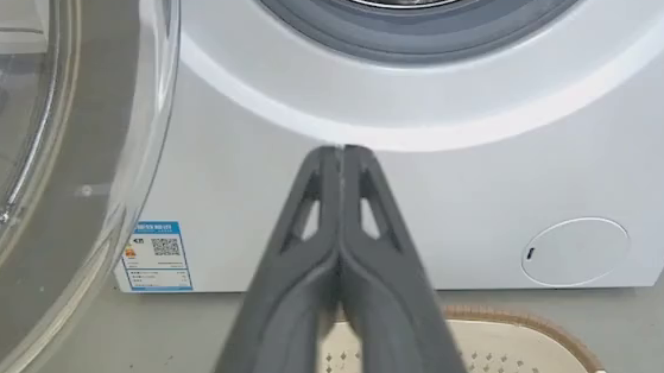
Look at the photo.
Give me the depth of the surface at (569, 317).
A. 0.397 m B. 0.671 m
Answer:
B
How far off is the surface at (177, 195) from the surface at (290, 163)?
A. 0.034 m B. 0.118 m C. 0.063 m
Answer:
B
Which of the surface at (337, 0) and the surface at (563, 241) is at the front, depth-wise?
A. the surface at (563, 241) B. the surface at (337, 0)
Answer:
B
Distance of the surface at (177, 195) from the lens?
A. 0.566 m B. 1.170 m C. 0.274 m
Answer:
A
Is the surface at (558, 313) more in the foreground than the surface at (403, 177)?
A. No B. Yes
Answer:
A
